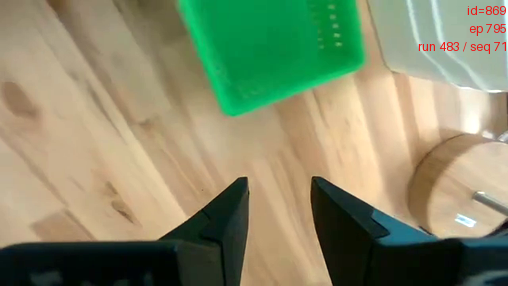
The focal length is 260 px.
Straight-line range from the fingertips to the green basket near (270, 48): 16.8 cm.
